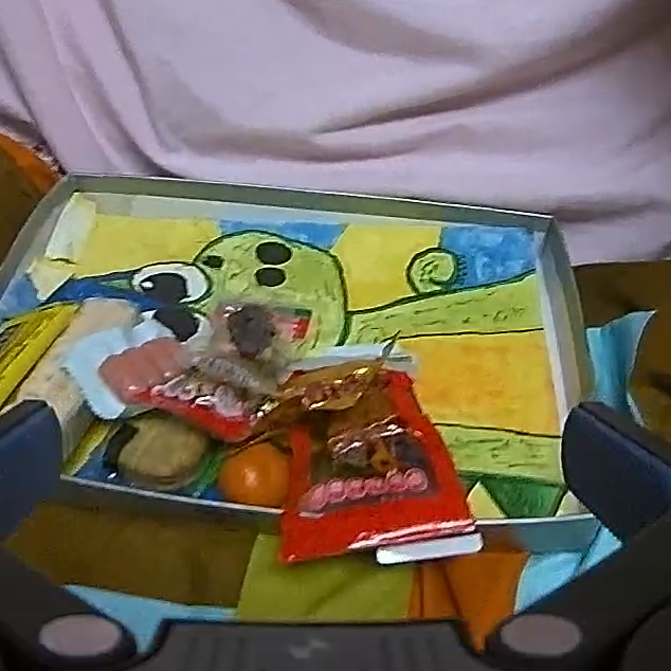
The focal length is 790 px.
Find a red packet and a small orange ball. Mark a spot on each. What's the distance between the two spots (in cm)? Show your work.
Red packet: pixel (376, 474), depth ≈ 32.9 cm
Small orange ball: pixel (256, 476), depth ≈ 34.9 cm
Gap in the image plane ≈ 5.4 cm
Depth gap = 34.9 − 32.9 = 2.0 cm
Total distance = √(gap in the image plane² + depth gap²) = √(5.4² + 2.0²) = 5.8 cm
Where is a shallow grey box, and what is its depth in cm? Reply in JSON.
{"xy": [566, 321], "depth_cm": 45.5}
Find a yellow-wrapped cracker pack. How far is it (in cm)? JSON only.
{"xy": [11, 358], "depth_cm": 37.9}
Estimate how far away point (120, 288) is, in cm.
49.5
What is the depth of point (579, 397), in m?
0.399
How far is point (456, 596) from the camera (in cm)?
32.4
